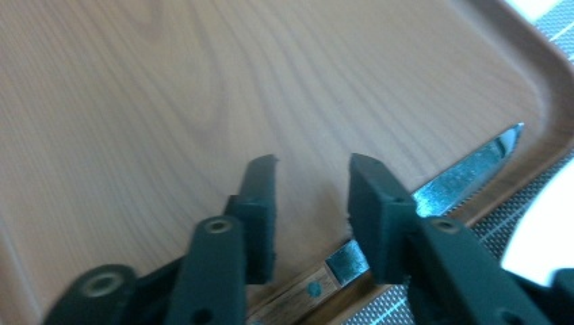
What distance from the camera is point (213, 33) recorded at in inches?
6.14

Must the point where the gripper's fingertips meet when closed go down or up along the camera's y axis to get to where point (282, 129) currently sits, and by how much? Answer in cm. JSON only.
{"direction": "up", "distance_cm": 2.2}

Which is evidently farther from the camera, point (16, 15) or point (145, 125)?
point (16, 15)

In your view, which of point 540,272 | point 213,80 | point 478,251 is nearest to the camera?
point 478,251

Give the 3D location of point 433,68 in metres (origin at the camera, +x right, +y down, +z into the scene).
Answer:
(0.072, -0.046, 0.144)

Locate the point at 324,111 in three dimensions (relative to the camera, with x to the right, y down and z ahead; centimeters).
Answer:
(1.8, -2.4, 14.3)

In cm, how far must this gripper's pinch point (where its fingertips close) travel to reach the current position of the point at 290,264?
4.3

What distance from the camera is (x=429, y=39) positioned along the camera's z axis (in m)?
0.147

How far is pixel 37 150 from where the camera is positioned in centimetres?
14.9

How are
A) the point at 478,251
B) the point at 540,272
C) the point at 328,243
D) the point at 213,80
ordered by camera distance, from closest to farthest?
the point at 478,251, the point at 540,272, the point at 328,243, the point at 213,80

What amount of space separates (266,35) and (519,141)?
132mm

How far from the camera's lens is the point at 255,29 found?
0.508 feet

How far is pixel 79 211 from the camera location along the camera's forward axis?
0.462ft

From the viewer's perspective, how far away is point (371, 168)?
9.1cm

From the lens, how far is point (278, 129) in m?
0.143

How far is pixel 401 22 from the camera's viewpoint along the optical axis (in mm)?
150

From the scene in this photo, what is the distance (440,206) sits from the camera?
0.130m

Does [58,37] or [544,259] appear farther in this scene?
[58,37]

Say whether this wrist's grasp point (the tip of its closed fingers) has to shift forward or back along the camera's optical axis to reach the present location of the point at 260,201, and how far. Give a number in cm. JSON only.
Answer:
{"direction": "back", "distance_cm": 3.7}

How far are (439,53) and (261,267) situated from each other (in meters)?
0.134

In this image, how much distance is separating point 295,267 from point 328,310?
0.072 ft

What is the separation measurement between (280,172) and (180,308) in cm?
9.4

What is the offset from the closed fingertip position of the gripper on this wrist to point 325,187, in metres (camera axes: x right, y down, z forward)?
(0.009, 0.005, 0.023)

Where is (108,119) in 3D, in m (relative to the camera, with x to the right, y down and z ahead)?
(-0.091, -0.022, 0.150)

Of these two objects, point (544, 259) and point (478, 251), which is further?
point (544, 259)

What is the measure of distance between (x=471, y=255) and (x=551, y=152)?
0.110 meters

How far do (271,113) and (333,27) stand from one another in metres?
0.056
